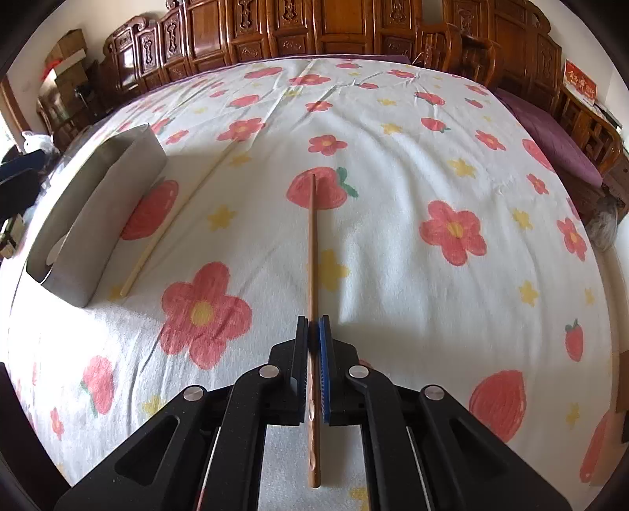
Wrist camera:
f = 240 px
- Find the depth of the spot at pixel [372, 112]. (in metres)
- 0.238 meters.
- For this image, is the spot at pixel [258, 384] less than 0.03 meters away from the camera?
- No.
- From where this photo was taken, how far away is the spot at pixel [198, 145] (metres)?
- 0.236 meters.
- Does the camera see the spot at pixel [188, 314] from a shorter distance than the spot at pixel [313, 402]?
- No.
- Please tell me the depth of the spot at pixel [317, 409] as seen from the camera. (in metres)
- 0.106 meters.
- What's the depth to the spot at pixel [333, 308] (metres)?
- 0.133 meters.
